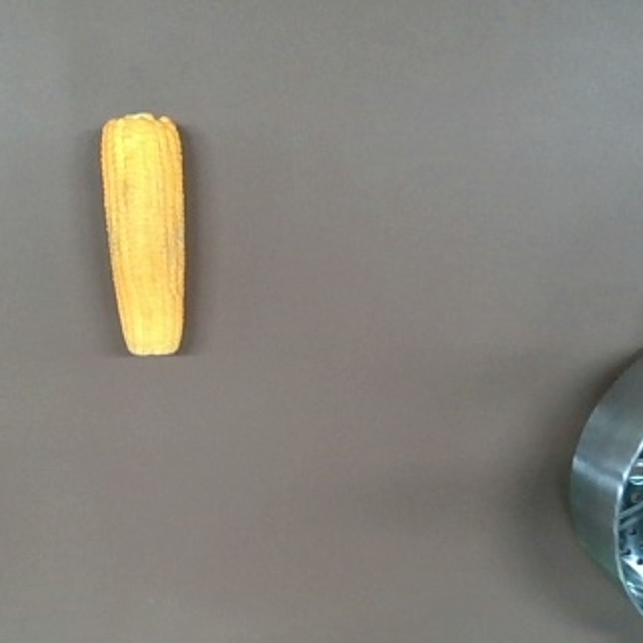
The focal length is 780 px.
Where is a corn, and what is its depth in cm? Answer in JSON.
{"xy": [141, 161], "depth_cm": 48.1}
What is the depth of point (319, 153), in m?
0.52
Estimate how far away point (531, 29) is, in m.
0.50
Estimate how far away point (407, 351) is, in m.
0.56
